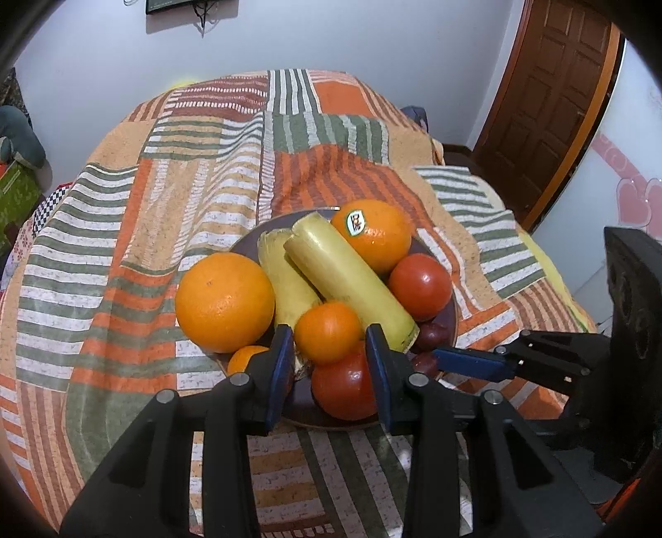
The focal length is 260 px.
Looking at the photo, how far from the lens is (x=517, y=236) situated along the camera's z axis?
0.298m

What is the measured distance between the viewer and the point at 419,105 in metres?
1.364

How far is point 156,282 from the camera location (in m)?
0.191

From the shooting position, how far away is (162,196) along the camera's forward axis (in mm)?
240

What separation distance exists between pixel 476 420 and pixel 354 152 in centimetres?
37.1

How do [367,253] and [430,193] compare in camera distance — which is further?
[430,193]

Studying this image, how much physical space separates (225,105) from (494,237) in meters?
0.468

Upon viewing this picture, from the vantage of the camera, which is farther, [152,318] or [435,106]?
[435,106]

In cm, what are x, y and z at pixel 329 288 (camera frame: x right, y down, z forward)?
(-0.2, 1.3, 15.5)

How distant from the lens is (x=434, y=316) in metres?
0.184

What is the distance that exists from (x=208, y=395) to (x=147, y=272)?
180 mm

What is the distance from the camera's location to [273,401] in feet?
0.247

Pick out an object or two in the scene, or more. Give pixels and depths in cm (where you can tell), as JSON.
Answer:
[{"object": "dark round plate", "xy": [453, 319], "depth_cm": 17.7}, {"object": "tomato", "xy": [346, 387], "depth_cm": 11.8}, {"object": "patchwork bedspread", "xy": [124, 248]}, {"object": "mandarin", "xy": [328, 331], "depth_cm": 11.5}, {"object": "wooden door", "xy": [555, 91]}]

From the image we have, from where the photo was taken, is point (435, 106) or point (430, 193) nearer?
point (430, 193)

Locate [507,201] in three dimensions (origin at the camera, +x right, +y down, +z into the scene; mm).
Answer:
(1368, -512, 1597)

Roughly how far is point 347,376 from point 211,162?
1.064 feet

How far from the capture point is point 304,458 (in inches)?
4.87

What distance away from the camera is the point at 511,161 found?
1.476 metres
